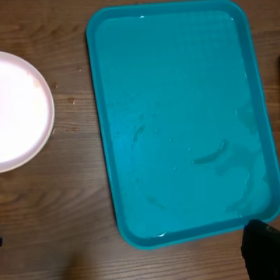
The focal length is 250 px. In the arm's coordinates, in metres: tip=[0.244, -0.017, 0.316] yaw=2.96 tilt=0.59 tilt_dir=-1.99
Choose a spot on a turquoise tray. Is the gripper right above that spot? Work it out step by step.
Turquoise tray: at (182, 116)
Going straight down, the gripper lands at: (89, 183)
Gap right in the picture ≈ 0.161 m
Gap up in the picture ≈ 0.117 m
Picture right, in the arm's axes = (cos(yaw), sin(yaw)) = (cos(2.96), sin(2.96)) = (-0.984, 0.181)
Picture up, in the arm's axes = (-sin(yaw), cos(yaw)) = (-0.181, -0.984)
Move = gap right × picture right + gap up × picture up = 0.161 × (-0.984, 0.181) + 0.117 × (-0.181, -0.984) = (-0.180, -0.086) m
Target = tip + move = (0.244, -0.017) + (-0.180, -0.086) = (0.064, -0.103) m
Length of the move = √((-0.180)² + (-0.086)²) = 0.199 m
Lined up (within 0.02 m)? 0.199 ≥ 0.02, so no
